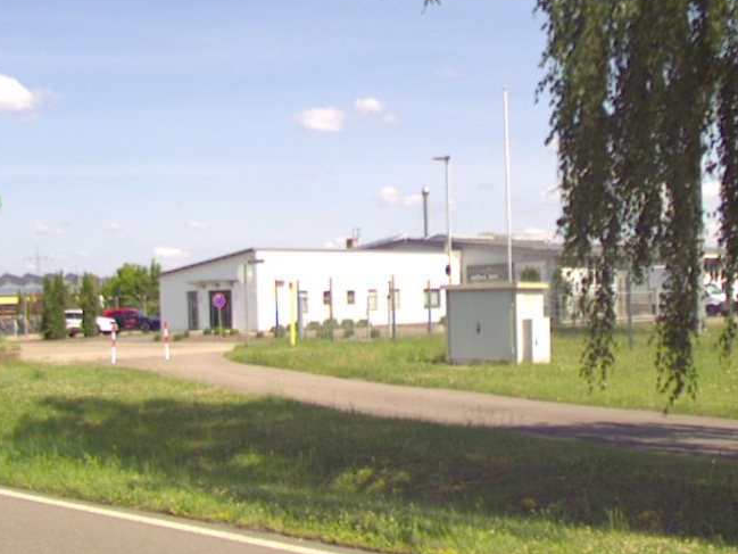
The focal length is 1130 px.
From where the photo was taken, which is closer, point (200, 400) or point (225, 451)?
point (225, 451)

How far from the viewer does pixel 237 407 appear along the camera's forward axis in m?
16.5

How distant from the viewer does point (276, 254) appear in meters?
65.5

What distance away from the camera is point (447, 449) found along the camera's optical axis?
11973mm

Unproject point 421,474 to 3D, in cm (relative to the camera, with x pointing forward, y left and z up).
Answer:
(1126, -53, -193)

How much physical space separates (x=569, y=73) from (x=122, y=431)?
30.3ft

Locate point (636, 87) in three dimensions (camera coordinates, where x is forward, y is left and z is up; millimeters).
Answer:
(9659, -2270, 1564)

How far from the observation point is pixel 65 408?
1732cm

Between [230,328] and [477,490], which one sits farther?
[230,328]

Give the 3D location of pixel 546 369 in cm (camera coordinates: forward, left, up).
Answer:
(2244, -353, -179)

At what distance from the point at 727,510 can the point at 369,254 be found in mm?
62227

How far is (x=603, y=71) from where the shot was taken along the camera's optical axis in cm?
884

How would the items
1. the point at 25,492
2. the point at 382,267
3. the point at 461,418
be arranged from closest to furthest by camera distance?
the point at 25,492
the point at 461,418
the point at 382,267

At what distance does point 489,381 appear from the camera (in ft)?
67.8

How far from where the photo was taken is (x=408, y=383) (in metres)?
20.8

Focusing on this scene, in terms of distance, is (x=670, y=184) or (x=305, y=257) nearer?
(x=670, y=184)

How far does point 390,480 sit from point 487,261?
64730mm

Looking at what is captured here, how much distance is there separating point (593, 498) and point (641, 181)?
2680 millimetres

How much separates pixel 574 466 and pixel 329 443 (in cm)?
339

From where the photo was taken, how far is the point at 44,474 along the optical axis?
35.7ft

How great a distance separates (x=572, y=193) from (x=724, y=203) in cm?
132

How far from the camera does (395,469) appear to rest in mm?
11650

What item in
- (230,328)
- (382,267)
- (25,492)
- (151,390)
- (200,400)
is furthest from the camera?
(382,267)
